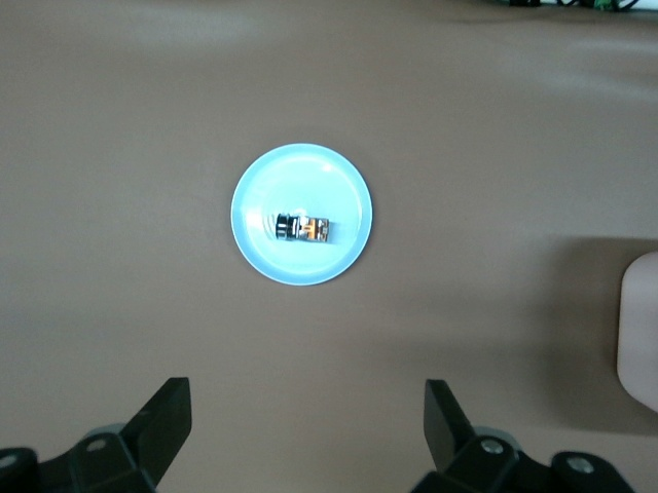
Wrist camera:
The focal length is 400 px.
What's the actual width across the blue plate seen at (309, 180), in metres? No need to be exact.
The blue plate seen at (309, 180) is approximately 0.18 metres in width.
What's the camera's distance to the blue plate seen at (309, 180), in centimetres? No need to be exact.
The blue plate seen at (309, 180) has a depth from the camera of 53 centimetres.
